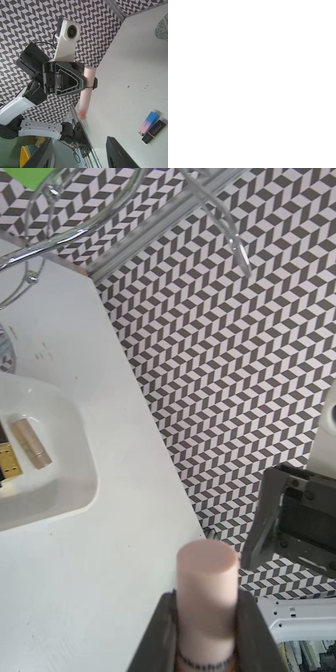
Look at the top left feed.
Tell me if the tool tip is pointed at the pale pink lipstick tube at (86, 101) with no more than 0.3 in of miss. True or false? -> False
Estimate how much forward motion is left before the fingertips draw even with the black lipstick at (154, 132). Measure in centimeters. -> Around 12.9 cm
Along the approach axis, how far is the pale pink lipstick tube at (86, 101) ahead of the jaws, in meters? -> Around 0.074 m
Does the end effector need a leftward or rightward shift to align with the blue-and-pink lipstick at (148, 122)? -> Right
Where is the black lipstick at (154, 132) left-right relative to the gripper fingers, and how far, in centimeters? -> Right: 22.8 cm
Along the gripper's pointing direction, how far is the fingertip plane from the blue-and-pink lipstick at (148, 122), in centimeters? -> Around 15.5 cm
